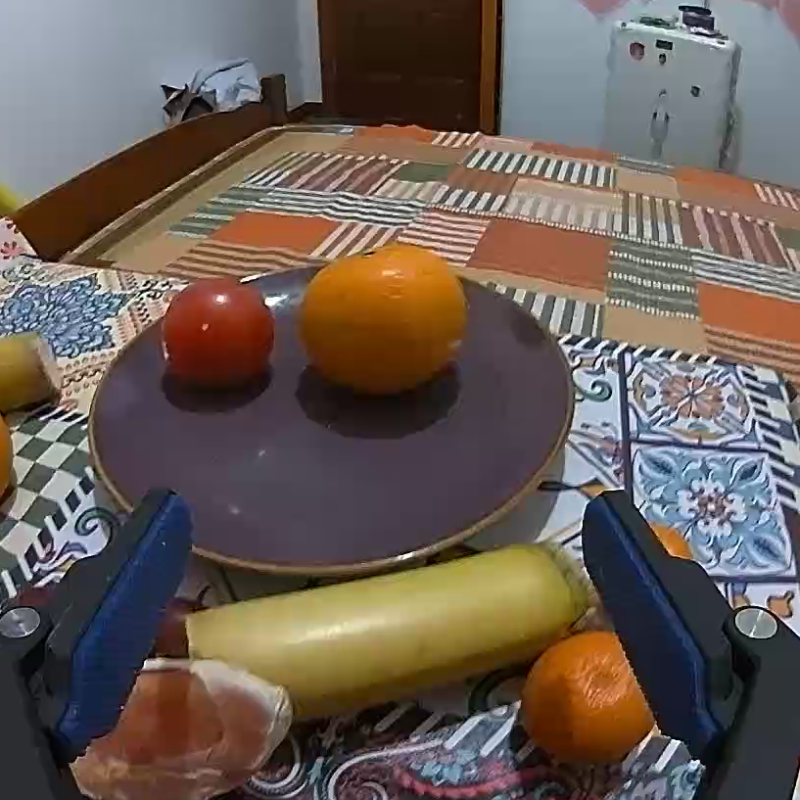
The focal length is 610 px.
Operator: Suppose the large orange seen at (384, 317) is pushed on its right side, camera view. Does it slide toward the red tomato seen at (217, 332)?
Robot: Yes.
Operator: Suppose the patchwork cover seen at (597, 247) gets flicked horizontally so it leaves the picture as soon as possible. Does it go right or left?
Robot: Right.
